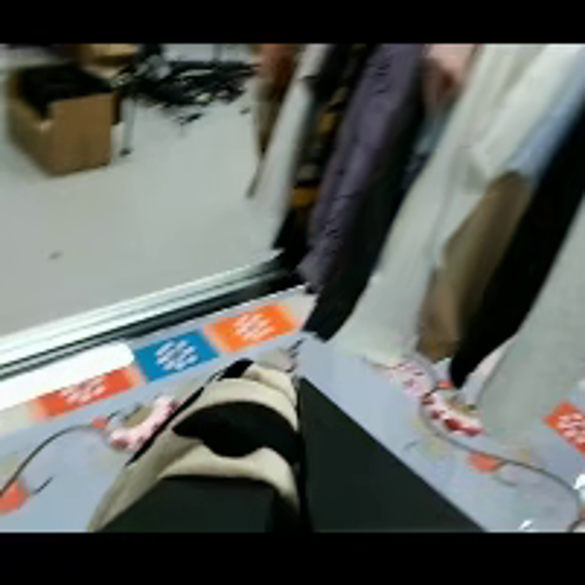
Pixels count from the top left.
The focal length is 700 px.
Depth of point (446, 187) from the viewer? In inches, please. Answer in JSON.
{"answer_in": 41.7}
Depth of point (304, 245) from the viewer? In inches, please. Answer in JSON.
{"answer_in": 51.9}
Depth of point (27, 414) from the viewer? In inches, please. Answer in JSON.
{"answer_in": 37.0}
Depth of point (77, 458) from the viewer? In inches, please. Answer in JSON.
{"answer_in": 35.0}
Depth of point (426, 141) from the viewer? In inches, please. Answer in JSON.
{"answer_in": 41.9}
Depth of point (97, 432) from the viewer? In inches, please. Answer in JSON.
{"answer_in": 36.6}
